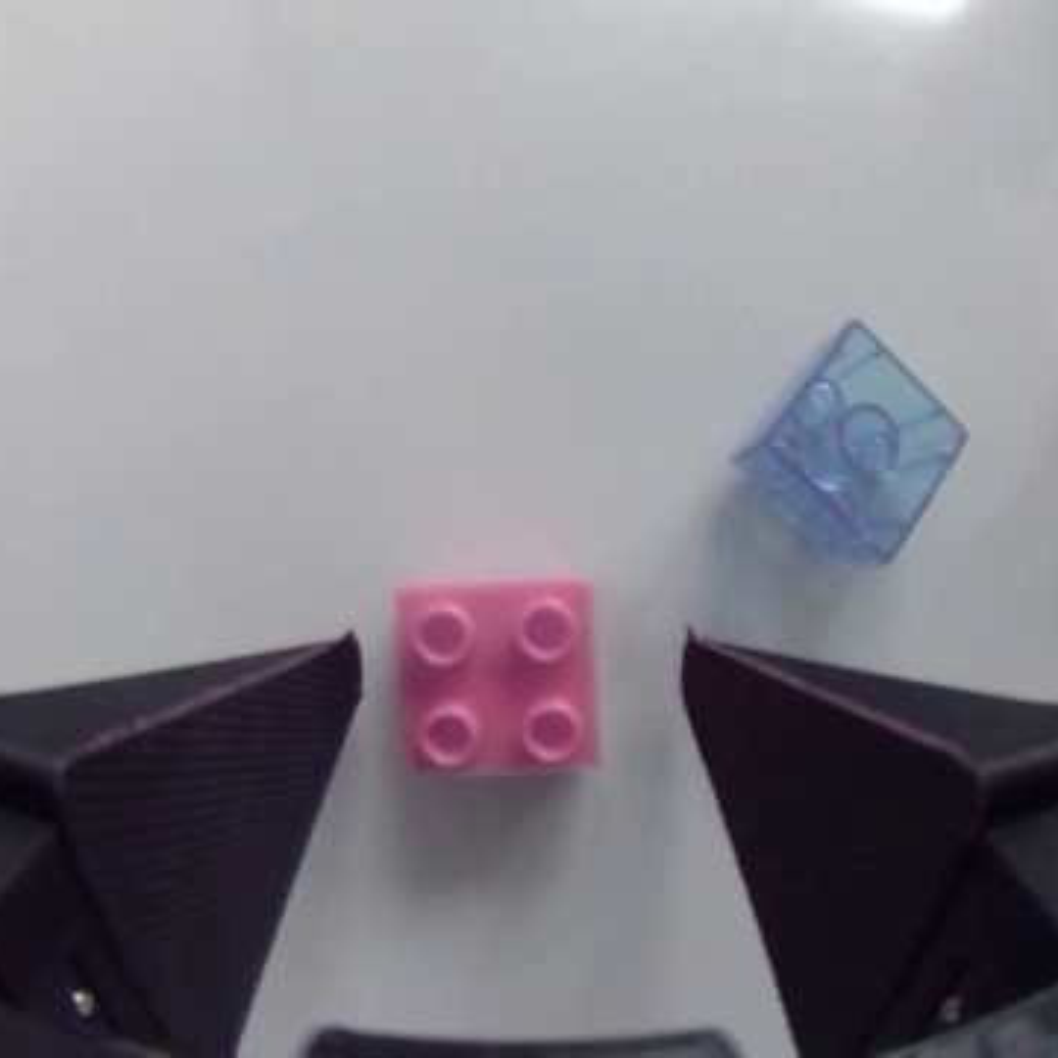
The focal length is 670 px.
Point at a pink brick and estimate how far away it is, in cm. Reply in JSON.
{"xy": [492, 636], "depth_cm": 10.2}
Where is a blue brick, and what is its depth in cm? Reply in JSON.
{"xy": [850, 456], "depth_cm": 10.4}
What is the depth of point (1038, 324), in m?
0.130
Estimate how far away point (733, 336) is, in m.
0.129
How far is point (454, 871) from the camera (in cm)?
11.5
